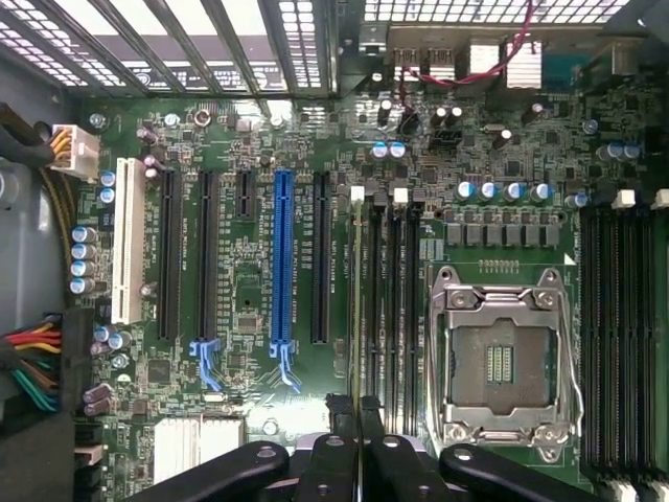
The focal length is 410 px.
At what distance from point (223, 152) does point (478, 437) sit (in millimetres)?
205

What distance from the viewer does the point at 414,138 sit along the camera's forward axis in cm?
22.5

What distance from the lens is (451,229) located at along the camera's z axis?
0.219 metres

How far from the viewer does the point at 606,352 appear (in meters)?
0.216

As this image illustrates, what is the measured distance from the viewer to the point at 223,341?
222 mm

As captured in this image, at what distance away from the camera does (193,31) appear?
6.57 inches

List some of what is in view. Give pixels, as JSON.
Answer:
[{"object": "thin green ram stick", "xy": [359, 293]}]

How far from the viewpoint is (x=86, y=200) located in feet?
0.739

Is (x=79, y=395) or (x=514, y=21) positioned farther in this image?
(x=79, y=395)

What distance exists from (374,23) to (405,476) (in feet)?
0.610

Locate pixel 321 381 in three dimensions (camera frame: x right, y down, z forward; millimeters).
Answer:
(-7, 67, 220)

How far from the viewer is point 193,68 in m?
0.198

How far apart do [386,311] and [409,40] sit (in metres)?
0.137

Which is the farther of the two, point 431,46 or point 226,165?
point 226,165

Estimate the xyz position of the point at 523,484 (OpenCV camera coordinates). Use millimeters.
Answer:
(38, 46, 82)

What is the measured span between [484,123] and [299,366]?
16.6 centimetres

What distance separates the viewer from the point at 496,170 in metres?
0.224
